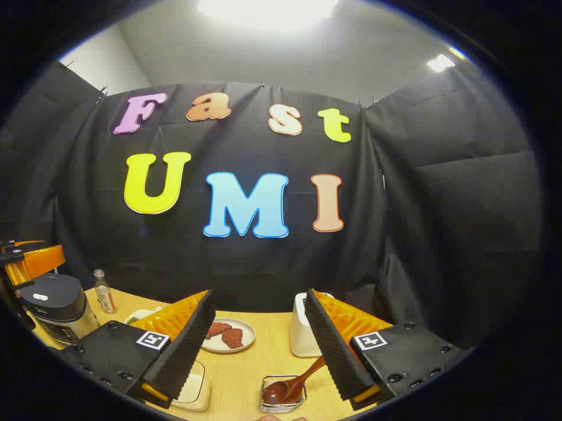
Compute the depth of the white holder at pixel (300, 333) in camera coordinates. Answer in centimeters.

36.0 centimeters

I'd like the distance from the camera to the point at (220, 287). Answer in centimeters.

70.4 centimeters

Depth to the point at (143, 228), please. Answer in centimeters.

63.8 centimeters

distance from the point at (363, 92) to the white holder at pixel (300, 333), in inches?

71.9 inches

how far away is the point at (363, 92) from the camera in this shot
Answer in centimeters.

119.6 centimeters

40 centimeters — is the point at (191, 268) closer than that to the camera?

no

